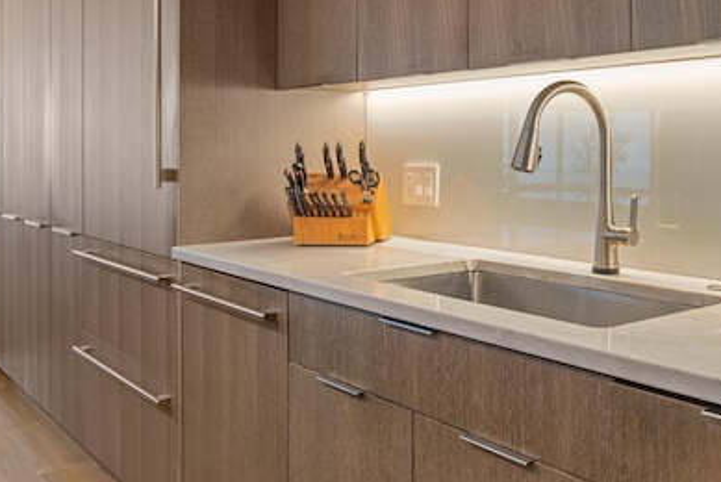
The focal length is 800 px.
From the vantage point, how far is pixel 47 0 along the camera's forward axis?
3.30 m

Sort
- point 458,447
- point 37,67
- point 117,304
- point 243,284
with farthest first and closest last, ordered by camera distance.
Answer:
point 37,67 → point 117,304 → point 243,284 → point 458,447

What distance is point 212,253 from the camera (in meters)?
2.16

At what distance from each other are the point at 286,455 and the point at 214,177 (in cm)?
87

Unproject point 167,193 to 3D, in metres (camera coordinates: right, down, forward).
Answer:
(-0.54, -0.14, 2.35)

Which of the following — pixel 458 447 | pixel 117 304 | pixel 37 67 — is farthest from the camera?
pixel 37 67

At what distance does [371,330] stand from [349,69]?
846mm

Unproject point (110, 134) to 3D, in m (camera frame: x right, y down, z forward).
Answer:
(-0.82, -0.36, 2.74)

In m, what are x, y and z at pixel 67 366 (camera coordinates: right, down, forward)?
(-1.10, 0.47, 3.24)

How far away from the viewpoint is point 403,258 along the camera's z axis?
201 cm

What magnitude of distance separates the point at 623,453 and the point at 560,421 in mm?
115

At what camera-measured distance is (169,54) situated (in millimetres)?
2318

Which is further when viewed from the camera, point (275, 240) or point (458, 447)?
point (275, 240)

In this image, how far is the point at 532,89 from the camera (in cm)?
197

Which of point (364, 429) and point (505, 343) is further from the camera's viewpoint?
point (364, 429)

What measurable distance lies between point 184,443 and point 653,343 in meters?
1.57

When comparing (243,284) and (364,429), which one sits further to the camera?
(243,284)

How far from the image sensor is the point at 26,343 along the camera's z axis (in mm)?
3741

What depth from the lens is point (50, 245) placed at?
3.34 metres

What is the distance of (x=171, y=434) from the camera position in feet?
7.87

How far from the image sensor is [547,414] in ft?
3.79

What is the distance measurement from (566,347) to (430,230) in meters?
1.27

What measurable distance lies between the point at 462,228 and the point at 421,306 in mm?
901
